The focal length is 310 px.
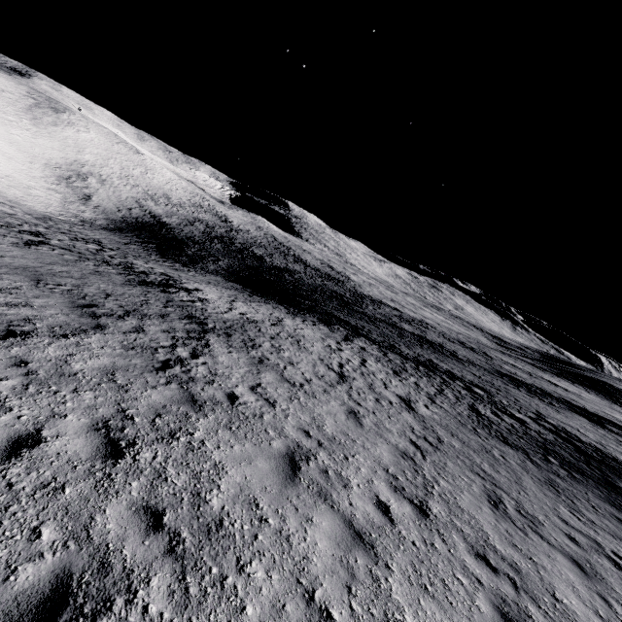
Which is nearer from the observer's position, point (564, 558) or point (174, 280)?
point (564, 558)

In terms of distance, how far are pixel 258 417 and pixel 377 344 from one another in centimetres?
2188

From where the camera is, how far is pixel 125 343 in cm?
827

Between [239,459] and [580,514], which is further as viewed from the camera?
[580,514]

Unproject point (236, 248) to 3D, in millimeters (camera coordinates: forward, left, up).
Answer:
(76938, 18393, 15508)

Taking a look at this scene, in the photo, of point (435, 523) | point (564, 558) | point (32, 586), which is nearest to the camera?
point (32, 586)

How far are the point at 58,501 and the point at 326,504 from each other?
380cm

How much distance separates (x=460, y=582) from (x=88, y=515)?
17.9ft

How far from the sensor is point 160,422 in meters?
5.65

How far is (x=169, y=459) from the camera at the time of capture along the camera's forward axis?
15.9ft

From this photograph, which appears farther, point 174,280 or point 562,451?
point 174,280

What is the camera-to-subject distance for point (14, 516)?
10.5 ft

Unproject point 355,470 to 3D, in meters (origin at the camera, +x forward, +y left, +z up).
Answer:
(6.79, -0.97, -3.49)

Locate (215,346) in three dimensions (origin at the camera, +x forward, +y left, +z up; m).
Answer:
(10.99, 3.38, -1.25)

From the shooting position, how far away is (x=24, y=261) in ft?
39.4

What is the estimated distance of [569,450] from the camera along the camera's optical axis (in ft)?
51.5

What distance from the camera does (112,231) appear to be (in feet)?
176

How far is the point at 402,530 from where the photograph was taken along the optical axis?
5.57 meters

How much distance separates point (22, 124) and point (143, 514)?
98.0 m

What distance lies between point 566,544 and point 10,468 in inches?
434

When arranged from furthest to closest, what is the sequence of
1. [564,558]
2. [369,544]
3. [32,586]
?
[564,558], [369,544], [32,586]

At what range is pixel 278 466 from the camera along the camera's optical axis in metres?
5.83

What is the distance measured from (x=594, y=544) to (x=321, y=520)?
26.8 feet
